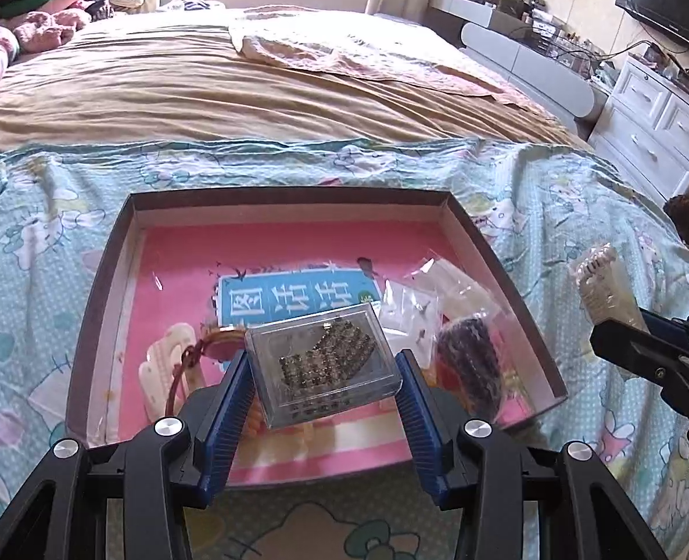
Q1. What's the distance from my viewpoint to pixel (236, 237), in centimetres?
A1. About 29.5 cm.

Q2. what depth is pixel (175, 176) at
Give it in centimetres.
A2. Estimated at 33.5 cm.

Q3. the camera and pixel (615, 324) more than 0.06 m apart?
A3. Yes

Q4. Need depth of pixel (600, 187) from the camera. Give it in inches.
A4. Approximately 21.4 in.

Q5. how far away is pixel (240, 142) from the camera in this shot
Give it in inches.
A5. 15.8 in from the camera.

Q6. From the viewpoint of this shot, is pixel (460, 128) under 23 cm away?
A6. No

